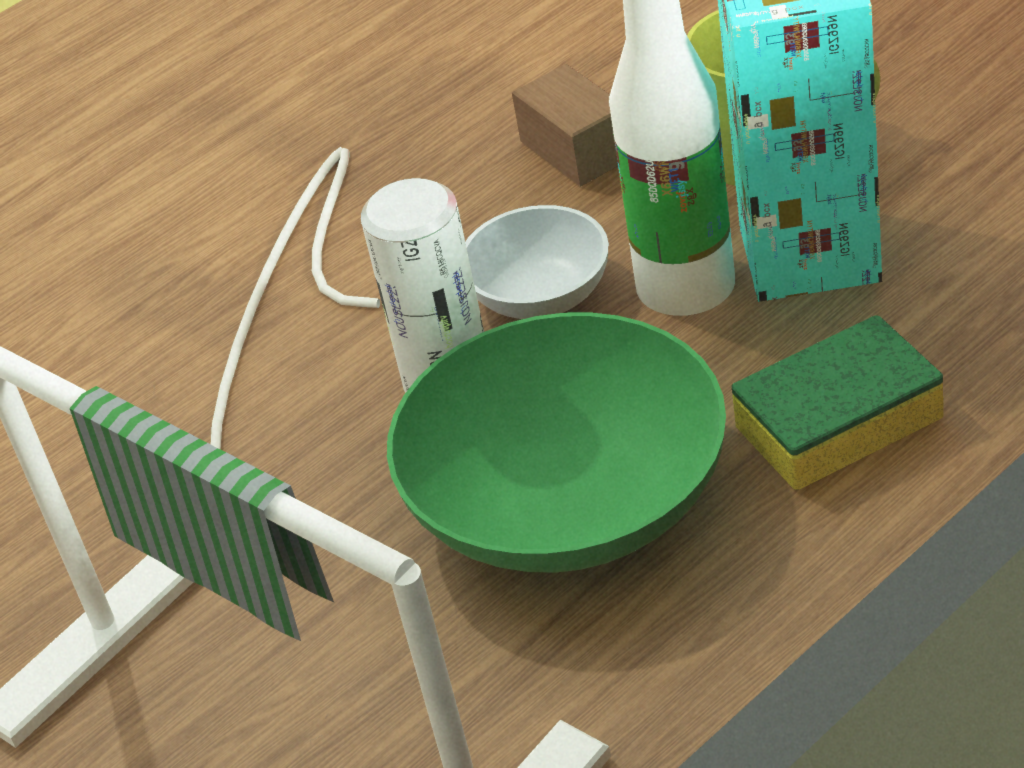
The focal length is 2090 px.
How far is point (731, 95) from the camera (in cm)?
118.9
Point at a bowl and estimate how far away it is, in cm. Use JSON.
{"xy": [537, 260], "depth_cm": 129.1}
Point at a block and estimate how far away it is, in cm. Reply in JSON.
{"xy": [567, 123], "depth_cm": 132.7}
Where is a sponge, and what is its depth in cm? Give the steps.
Position in the image: (837, 401)
Edges: (752, 443), (924, 357)
Span in pixels = √((924 - 752)² + (443 - 357)²) = 192 px
Actual span ≈ 10.4 cm
Distance from the camera = focal length · actual span / span in pixels = 2090 · 10.4 / 192 = 113.2 cm
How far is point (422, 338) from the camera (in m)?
1.170
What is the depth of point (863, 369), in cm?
113.7
